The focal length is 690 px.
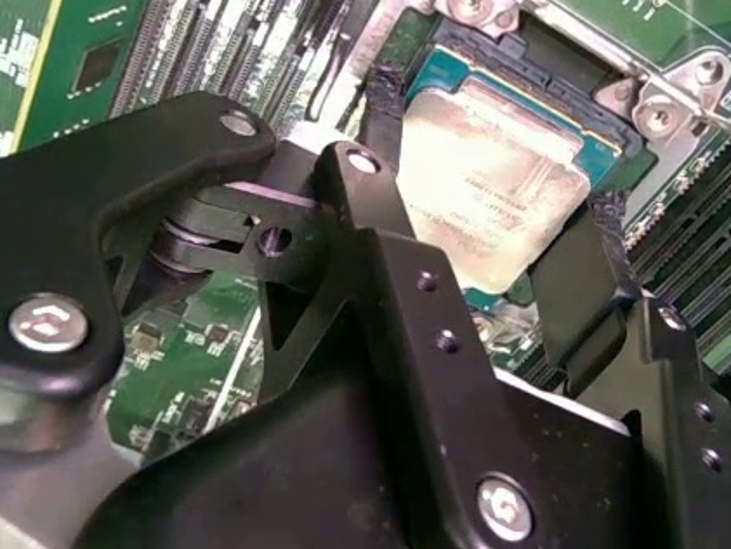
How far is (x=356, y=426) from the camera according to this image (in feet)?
0.23

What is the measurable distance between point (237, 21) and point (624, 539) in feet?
0.38

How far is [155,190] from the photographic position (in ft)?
0.28

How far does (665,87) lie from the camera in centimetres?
13.3

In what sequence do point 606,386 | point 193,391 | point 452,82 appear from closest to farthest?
1. point 606,386
2. point 452,82
3. point 193,391

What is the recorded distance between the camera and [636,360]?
106 mm

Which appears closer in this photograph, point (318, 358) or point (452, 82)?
point (318, 358)

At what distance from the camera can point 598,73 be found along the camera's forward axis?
0.14 meters

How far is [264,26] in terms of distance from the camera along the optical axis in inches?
5.44

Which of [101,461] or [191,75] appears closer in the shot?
[101,461]

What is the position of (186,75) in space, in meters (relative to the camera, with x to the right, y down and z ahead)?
(-0.037, -0.042, 0.146)

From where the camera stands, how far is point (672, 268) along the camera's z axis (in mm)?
165

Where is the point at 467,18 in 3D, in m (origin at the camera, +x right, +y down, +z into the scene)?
(0.020, -0.049, 0.128)

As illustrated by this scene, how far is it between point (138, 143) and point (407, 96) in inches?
2.46

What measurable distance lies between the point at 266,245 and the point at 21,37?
8.3 centimetres

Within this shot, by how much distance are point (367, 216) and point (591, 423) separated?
4.1cm

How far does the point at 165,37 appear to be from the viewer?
0.460 ft

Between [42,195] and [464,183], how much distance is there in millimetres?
87

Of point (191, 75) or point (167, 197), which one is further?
point (191, 75)

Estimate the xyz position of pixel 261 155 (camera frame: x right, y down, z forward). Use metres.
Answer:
(-0.015, -0.018, 0.104)

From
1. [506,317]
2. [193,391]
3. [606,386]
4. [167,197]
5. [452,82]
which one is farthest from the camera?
[193,391]

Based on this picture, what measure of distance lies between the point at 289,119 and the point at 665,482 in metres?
0.11

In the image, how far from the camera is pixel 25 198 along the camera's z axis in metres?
0.07
